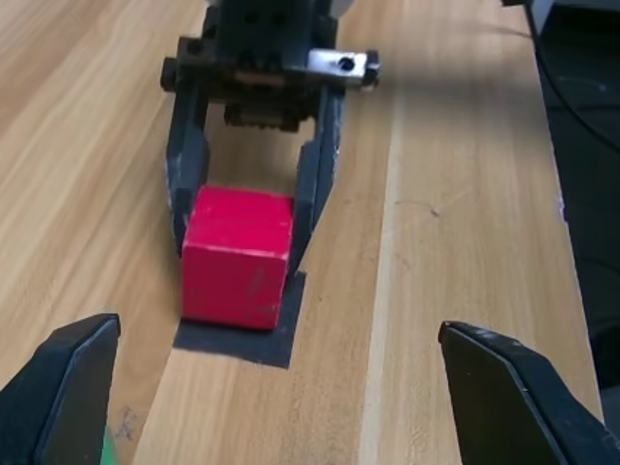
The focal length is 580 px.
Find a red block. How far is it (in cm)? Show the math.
Position in the image: (237, 236)
Endpoints: (227, 323), (243, 192)
Span in pixels = sqrt((243 - 227)**2 + (323 - 192)**2) = 132 px
Real span ~ 5.5 cm
Distance = focal length * real span / span in pixels = 580 * 5.5 / 132 = 24.2 cm
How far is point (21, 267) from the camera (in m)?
0.270
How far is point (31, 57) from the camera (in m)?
0.392
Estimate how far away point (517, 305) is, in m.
0.262
